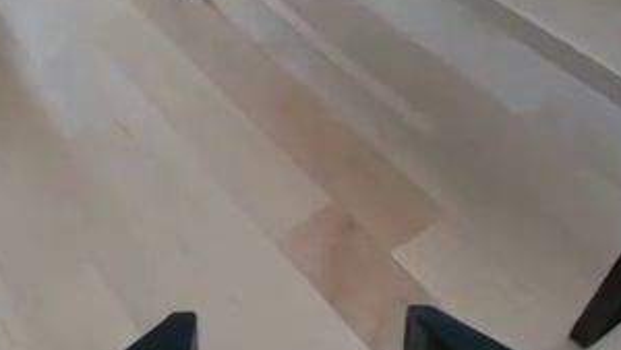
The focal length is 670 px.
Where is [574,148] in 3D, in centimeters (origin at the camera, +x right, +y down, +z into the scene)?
(16.4, -1.6, 44.2)

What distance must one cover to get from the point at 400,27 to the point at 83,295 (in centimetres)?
30.7

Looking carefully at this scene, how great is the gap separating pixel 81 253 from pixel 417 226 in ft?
0.644

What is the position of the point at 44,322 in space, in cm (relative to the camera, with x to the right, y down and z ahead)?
(-14.5, 8.0, 34.8)

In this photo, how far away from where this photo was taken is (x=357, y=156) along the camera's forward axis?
1.426ft

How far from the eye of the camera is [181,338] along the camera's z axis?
0.089 meters

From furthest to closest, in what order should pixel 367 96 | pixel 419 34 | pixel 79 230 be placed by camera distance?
1. pixel 419 34
2. pixel 367 96
3. pixel 79 230

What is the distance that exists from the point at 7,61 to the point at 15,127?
76 mm

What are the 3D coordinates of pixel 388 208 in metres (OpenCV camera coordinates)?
(0.045, 0.020, 0.408)

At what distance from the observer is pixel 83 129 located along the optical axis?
447 millimetres

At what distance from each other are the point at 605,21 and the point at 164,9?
35.5cm

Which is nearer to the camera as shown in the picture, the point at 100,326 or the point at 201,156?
the point at 100,326

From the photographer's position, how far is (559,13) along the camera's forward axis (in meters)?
0.284

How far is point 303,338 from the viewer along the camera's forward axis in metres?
0.347

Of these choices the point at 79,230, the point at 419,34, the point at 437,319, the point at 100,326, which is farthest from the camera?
the point at 419,34

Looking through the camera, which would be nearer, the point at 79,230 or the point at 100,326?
the point at 100,326

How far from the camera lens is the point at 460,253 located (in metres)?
0.386

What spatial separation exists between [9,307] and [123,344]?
72 mm

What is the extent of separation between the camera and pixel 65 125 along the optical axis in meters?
0.449

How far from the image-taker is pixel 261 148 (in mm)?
439

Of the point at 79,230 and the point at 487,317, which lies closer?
the point at 487,317

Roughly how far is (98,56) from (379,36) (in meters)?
0.211

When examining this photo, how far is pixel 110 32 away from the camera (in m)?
0.518
